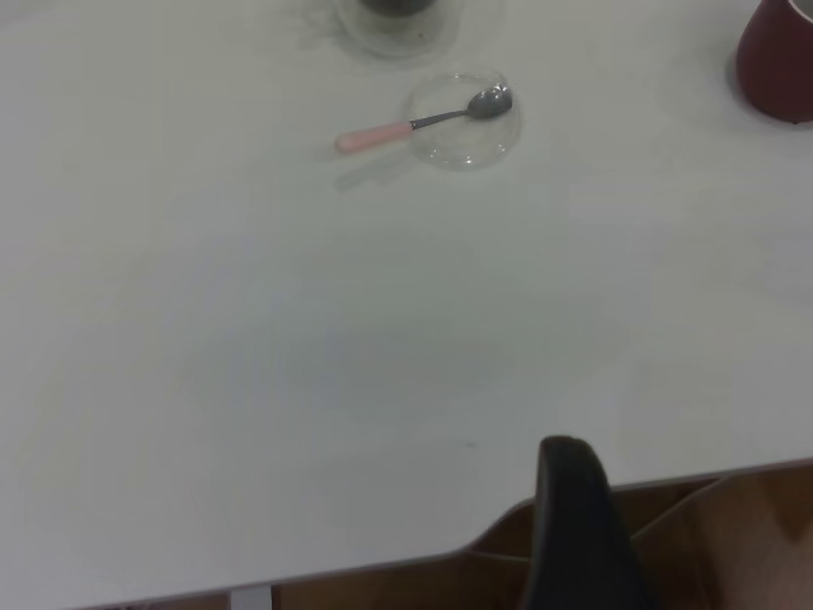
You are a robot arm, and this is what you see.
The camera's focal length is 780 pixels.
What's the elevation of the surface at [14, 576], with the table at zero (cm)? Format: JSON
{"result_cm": 0.0}

